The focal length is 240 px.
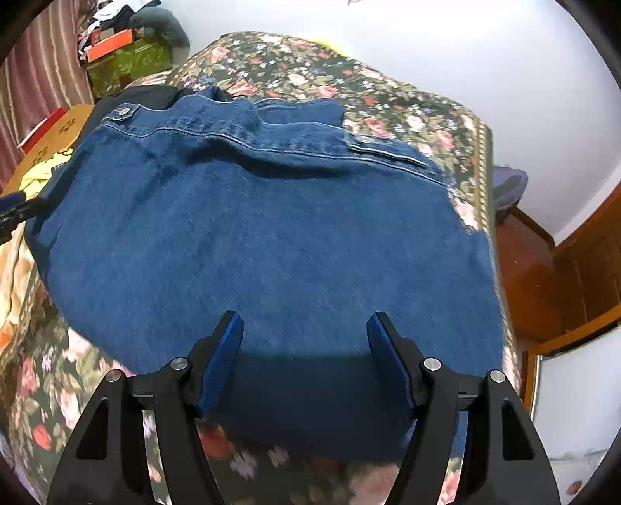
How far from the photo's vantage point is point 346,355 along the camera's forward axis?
12.3 centimetres

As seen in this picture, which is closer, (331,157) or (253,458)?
(253,458)

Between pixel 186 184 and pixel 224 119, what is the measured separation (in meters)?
0.07

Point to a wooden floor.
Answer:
(532, 280)

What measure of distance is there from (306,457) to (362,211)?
0.17 m

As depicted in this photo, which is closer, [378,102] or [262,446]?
[262,446]

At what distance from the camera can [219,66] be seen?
35.1 centimetres

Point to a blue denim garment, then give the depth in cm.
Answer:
(272, 233), 17.2 cm

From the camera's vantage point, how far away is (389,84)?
0.39 metres

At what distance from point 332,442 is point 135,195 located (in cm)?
25.3

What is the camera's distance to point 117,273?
5.99 inches

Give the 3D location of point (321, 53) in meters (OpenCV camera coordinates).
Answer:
(0.044, -0.498, 0.426)

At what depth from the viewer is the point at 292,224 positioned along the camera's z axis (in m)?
0.17

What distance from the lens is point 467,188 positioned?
365mm

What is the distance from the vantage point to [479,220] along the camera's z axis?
343mm

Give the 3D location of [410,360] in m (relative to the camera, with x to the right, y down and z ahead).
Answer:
(0.039, 0.037, 0.075)

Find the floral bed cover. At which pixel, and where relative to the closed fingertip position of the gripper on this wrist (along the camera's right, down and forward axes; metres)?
(349, 89), offset (0.093, -0.373, 0.262)

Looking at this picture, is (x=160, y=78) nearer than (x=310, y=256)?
No

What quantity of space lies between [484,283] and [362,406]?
0.12 m

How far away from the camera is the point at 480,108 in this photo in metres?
0.82
